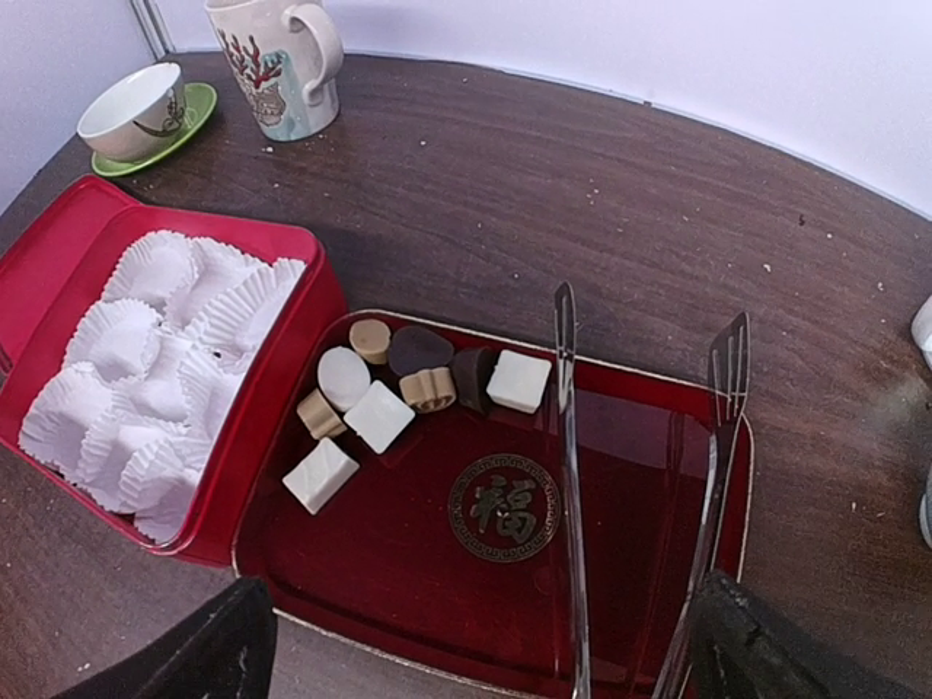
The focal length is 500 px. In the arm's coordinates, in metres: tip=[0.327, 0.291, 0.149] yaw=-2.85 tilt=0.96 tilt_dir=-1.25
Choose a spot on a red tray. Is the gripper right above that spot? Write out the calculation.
Red tray: at (376, 571)
Going straight down, the gripper lands at: (494, 615)
Error right in the picture ~ -0.057 m
Error up in the picture ~ 0.021 m
Picture right, in the arm's axes = (cos(yaw), sin(yaw)) = (cos(-2.85), sin(-2.85)) = (-0.958, -0.287)
Picture up, in the arm's axes = (-sin(yaw), cos(yaw)) = (0.287, -0.958)
Move = error right * picture right + error up * picture up = -0.057 * (-0.958, -0.287) + 0.021 * (0.287, -0.958) = (0.061, -0.004) m
New position = tip + move = (0.327, 0.291) + (0.061, -0.004) = (0.388, 0.287) m
Length of the move = sqrt(0.061**2 + (-0.004)**2) = 0.061 m
Lined up (within 0.02 m)? 0.061 >= 0.02, so no
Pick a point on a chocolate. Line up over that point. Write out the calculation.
Chocolate: at (415, 350)
Going straight down, the gripper lands at: (494, 615)
Error right in the picture ~ -0.038 m
Error up in the picture ~ 0.133 m
Picture right, in the arm's axes = (cos(yaw), sin(yaw)) = (cos(-2.85), sin(-2.85)) = (-0.958, -0.287)
Picture up, in the arm's axes = (-sin(yaw), cos(yaw)) = (0.287, -0.958)
Move = error right * picture right + error up * picture up = -0.038 * (-0.958, -0.287) + 0.133 * (0.287, -0.958) = (0.075, -0.117) m
New position = tip + move = (0.327, 0.291) + (0.075, -0.117) = (0.402, 0.174) m
Length of the move = sqrt(0.075**2 + (-0.117)**2) = 0.139 m
Lined up before the move (within 0.02 m)? 0.139 >= 0.02, so no
